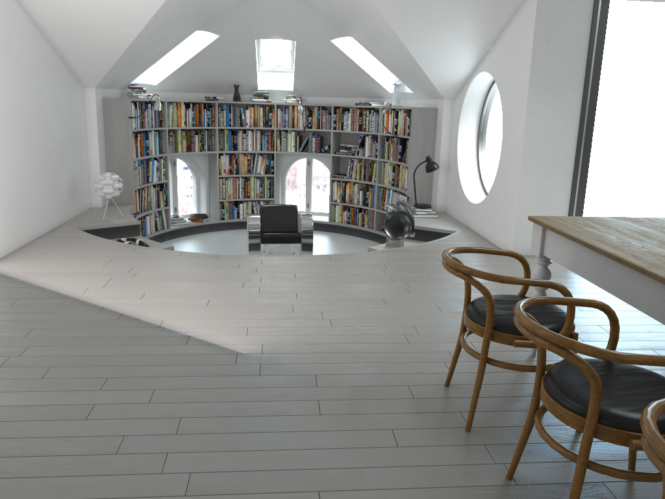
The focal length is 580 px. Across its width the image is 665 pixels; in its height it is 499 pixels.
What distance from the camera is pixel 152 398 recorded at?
2.69m

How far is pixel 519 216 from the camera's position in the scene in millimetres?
5460

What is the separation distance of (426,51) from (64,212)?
4340 millimetres

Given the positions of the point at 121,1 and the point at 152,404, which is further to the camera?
the point at 121,1

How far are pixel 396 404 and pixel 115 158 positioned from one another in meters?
5.94

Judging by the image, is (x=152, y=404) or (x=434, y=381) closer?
(x=152, y=404)

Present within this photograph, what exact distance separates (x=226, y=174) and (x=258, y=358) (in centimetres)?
642

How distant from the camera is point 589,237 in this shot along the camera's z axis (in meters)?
2.68

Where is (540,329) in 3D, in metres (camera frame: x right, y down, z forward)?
(0.63, 0.29, 1.74)

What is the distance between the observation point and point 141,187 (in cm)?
781

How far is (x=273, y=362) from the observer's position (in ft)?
10.2

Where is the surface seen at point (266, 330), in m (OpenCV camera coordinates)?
(-0.41, 0.60, 3.54)

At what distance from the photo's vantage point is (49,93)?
5.93m

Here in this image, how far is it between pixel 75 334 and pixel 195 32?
18.5ft

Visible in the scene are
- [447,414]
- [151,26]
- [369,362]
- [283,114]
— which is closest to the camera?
[447,414]

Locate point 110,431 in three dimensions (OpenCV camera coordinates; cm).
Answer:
(-93, 84, 242)

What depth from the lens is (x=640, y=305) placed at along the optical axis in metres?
2.27

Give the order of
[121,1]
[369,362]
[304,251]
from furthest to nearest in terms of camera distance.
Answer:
1. [304,251]
2. [121,1]
3. [369,362]

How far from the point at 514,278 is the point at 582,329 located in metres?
1.70

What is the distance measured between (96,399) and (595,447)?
2.21 metres

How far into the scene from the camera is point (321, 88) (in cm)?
919

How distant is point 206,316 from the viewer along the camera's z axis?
3.74 metres
